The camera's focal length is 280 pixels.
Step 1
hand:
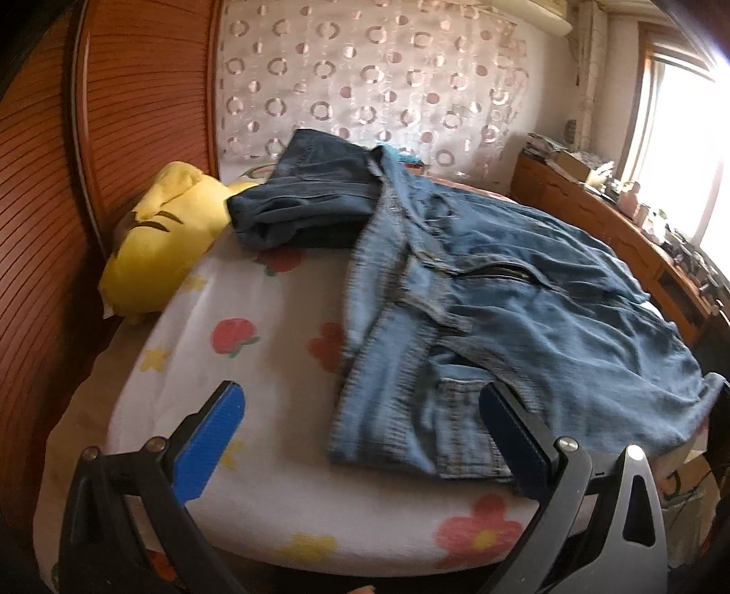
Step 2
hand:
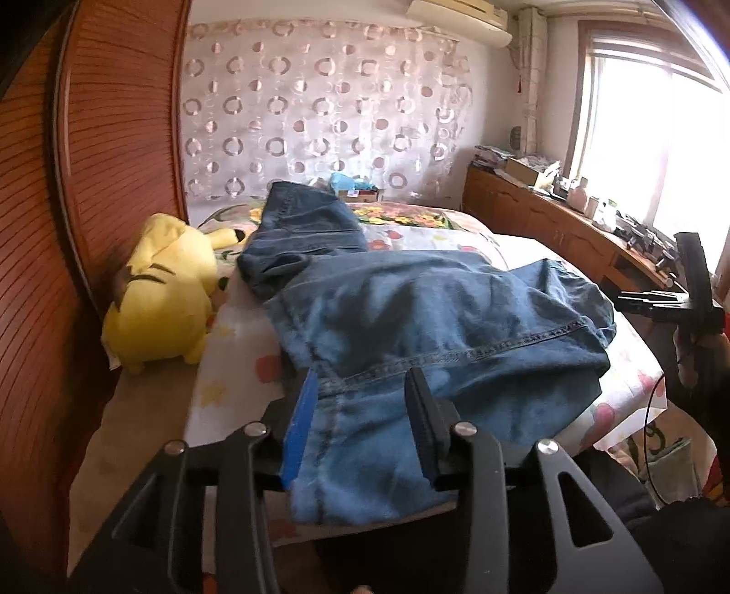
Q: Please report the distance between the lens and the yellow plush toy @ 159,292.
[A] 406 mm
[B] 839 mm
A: A
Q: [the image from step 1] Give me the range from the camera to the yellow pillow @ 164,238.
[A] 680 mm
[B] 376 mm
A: B
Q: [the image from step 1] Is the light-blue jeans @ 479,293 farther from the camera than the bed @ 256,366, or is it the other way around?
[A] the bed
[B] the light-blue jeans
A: B
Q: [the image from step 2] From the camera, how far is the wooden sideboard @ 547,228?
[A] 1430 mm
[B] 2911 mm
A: A
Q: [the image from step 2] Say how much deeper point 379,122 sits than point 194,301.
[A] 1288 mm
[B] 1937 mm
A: A
